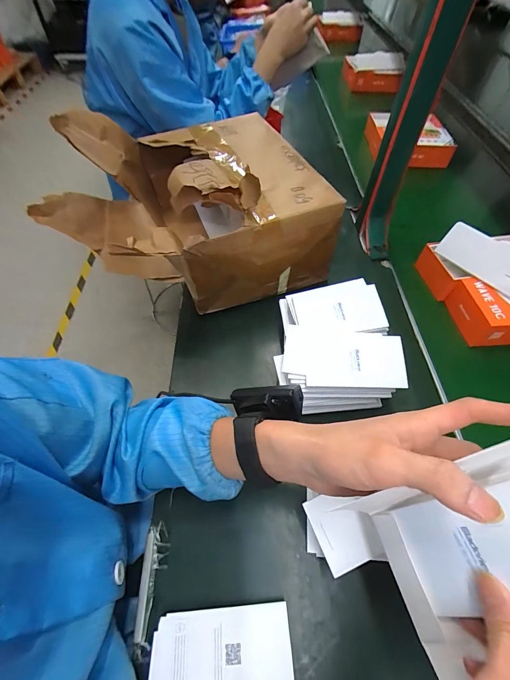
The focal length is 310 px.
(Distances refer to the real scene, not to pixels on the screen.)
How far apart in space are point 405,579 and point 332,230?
0.416 metres

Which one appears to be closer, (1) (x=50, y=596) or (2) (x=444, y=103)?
(1) (x=50, y=596)

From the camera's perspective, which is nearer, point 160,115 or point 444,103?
point 160,115

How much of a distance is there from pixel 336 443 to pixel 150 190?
63.7cm

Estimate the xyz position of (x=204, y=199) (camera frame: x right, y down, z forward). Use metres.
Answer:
(-0.071, -0.200, 0.436)

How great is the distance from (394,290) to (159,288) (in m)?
1.171

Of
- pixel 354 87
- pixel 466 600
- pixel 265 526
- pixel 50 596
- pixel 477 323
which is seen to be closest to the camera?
pixel 466 600

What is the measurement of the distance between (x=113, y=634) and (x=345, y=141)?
165.2cm

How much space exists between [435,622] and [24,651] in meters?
0.289

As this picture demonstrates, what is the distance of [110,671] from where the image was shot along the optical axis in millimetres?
269

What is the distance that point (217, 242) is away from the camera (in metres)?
0.399

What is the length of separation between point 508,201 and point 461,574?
1772 mm

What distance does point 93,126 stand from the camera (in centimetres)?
50.1

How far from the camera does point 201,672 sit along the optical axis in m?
0.284

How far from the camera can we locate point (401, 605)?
0.517m

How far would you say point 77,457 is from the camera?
303mm

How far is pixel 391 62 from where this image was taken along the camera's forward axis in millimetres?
1010

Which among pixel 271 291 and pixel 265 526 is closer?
pixel 265 526

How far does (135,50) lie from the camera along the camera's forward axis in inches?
23.63

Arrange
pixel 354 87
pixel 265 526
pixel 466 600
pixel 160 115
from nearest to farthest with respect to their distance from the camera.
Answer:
1. pixel 466 600
2. pixel 265 526
3. pixel 160 115
4. pixel 354 87

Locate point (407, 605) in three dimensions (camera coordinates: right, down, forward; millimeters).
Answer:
(117, 203, 235)

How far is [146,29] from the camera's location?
0.577 m

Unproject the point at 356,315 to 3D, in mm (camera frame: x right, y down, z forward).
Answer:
(137, -33, 418)
